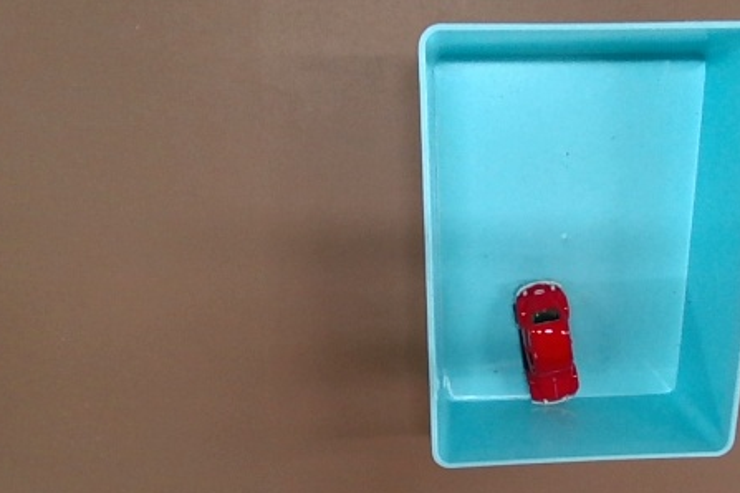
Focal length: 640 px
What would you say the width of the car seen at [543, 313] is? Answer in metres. Close to 0.042 metres.
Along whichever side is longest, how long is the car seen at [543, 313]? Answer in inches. Roughly 4.2 inches at its longest.
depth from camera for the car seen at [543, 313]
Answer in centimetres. Somewhere near 54.2 centimetres.
